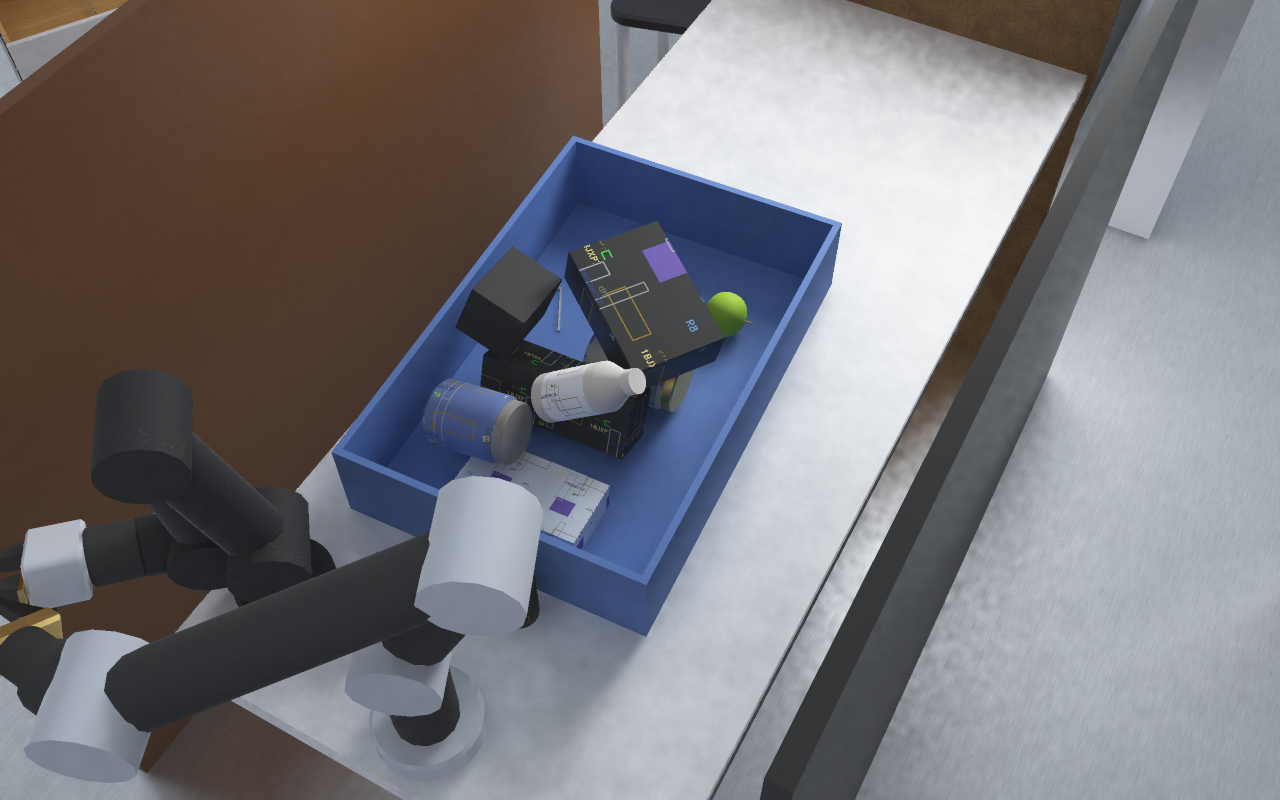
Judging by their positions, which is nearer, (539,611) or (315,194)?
(539,611)

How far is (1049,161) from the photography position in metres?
2.205

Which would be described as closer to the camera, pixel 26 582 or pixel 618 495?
pixel 26 582

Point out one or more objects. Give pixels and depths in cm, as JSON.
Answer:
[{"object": "jar", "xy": [477, 422], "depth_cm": 148.7}]

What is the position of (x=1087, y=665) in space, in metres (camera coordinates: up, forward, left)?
(-0.461, 2.212, -0.776)

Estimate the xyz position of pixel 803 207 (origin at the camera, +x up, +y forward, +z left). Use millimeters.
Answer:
(282, 1870, -240)

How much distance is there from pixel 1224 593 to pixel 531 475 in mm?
1432

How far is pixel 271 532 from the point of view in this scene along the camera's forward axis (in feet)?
4.437

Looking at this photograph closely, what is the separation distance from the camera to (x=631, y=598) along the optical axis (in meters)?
1.394

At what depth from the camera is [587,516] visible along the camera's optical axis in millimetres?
1495

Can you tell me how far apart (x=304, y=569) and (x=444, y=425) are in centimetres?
24.2

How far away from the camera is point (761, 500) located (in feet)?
5.123

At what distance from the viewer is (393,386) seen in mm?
1527

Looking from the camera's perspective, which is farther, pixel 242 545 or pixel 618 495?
pixel 618 495

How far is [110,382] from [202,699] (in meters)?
0.327

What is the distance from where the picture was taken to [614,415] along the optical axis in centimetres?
154.1

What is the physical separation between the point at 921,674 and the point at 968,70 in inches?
40.06

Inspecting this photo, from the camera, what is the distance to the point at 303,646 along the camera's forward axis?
1.064 m
